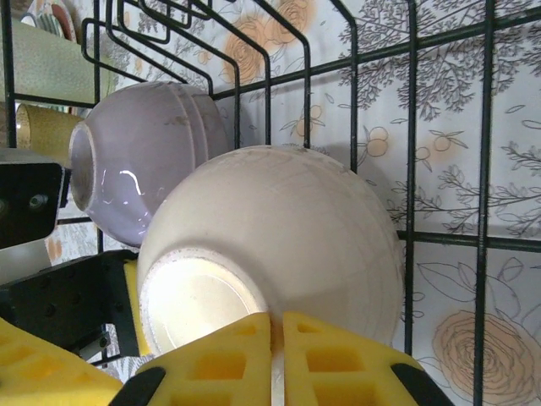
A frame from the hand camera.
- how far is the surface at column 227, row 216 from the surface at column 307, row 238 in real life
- 2.5 cm
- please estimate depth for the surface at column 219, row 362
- 7.1 cm
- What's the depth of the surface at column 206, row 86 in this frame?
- 25.5 cm
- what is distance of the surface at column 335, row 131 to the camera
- 18.2 cm
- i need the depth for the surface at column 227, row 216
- 10.1 cm
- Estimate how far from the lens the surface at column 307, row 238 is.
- 9.8 cm
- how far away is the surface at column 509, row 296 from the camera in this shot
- 13.2 cm
